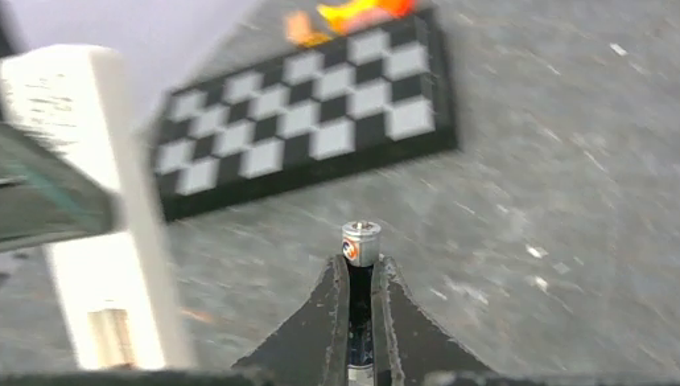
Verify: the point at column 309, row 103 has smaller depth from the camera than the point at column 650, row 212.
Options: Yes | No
No
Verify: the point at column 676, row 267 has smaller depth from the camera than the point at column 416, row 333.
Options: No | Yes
No
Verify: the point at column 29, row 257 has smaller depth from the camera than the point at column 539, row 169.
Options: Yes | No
No
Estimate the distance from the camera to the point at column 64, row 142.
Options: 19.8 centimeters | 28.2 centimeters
19.8 centimeters
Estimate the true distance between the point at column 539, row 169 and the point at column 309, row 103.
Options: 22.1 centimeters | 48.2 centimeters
22.1 centimeters
